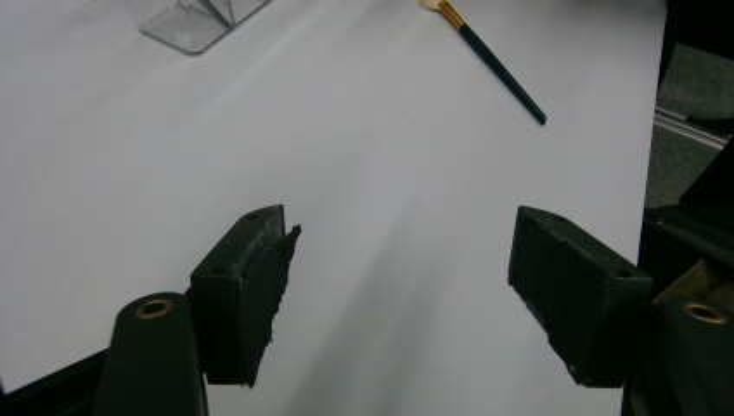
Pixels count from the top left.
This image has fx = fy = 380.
The brush seen at (490,56) is how far from the camera?
282 millimetres
I want to know how far the spot at pixel (603,115) is from the camera.
265 millimetres
ok so the spot at pixel (684,175) and the spot at pixel (608,351), which one is further away from the camera in this shot
the spot at pixel (684,175)
